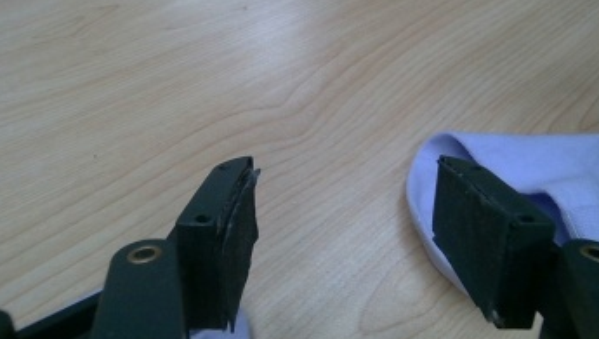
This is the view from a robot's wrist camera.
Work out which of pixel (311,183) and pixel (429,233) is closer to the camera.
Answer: pixel (429,233)
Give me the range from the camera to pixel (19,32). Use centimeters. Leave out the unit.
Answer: 26.2
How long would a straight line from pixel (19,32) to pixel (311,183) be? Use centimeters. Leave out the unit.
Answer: 23.8
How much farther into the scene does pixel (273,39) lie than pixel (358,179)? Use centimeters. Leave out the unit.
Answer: 6.4
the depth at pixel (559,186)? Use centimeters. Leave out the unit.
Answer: 16.7
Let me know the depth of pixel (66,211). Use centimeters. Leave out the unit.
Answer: 18.1
